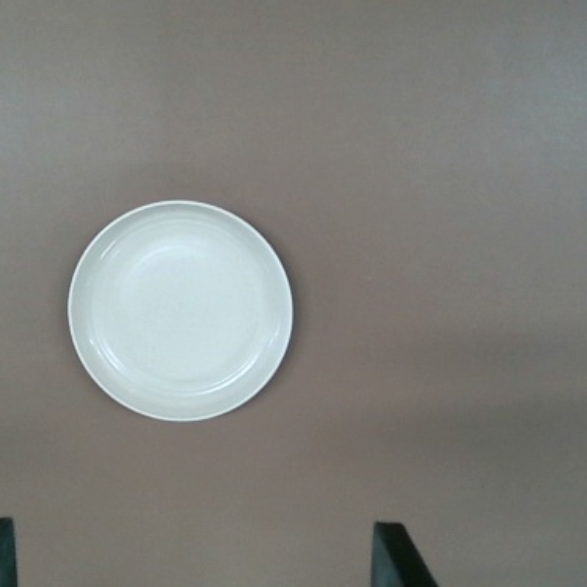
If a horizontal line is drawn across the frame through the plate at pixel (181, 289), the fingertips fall below it.
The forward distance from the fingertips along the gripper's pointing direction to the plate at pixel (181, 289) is 15.6 inches.
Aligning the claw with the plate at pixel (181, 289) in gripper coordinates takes 1.5 inches left and 1.5 inches up.
